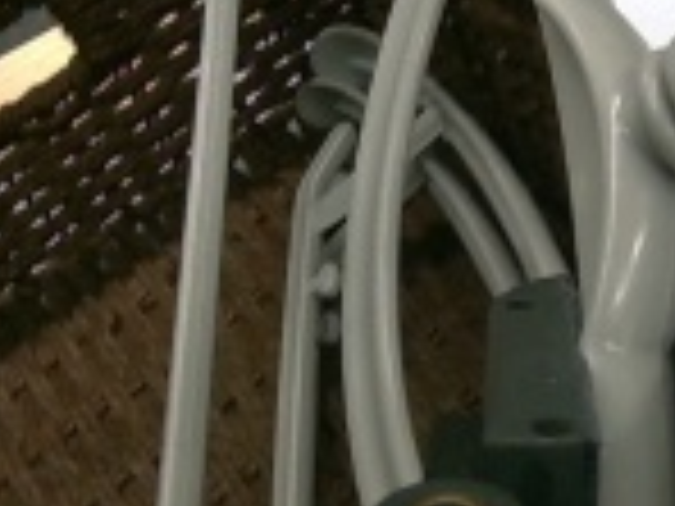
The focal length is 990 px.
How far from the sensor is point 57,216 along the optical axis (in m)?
0.342

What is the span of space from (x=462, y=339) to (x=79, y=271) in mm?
135

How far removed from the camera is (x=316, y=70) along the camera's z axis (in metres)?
0.337

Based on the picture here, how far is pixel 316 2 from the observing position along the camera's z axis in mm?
326

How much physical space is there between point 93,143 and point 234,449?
10.8cm

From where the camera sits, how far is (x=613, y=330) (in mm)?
94

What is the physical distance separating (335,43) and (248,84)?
3.3 cm

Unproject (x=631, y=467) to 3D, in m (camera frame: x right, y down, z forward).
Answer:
(0.027, 0.020, 0.088)

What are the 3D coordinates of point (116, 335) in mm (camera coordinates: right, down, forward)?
(-68, 26, 335)

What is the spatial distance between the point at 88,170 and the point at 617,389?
0.269m

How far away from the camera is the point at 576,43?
110 mm

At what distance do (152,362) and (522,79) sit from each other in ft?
0.484

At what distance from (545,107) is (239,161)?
0.131m

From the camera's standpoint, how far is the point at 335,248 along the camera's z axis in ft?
1.041

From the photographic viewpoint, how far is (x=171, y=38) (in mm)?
322

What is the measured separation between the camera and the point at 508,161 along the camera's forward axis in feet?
0.945

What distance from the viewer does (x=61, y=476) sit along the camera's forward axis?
311 mm

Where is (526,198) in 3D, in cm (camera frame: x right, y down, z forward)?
(5.4, -1.6, 27.9)
